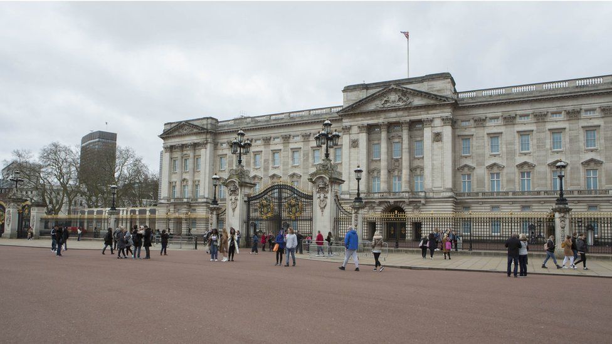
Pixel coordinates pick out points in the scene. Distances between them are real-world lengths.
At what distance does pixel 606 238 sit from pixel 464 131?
65.5 feet

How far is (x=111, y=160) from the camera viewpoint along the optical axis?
71125mm

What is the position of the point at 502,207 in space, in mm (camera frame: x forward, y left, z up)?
(49219, -20210, -3675)

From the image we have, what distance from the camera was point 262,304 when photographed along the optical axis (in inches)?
375

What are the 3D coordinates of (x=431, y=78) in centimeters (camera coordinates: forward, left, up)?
(5191, -1356, 1020)

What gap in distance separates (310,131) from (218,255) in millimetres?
36906

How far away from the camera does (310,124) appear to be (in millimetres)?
60375

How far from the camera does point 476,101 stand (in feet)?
168

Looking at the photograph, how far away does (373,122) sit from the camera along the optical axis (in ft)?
180

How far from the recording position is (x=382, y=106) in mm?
54344

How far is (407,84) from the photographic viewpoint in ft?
176

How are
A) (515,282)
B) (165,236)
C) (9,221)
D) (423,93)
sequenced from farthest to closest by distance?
(423,93), (9,221), (165,236), (515,282)

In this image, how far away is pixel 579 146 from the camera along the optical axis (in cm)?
4697

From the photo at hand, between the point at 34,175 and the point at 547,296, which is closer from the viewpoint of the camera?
the point at 547,296

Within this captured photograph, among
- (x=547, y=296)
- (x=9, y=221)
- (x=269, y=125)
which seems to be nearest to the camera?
(x=547, y=296)

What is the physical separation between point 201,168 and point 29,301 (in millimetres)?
57973

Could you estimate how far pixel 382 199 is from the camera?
172ft

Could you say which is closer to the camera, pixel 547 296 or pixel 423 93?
pixel 547 296

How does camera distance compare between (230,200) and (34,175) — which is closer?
(230,200)

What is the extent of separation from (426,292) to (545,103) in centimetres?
4363

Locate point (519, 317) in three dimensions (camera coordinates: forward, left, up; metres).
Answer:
(8.68, -3.87, -2.65)

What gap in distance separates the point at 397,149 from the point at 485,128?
9533 millimetres

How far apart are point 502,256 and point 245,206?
15041 millimetres
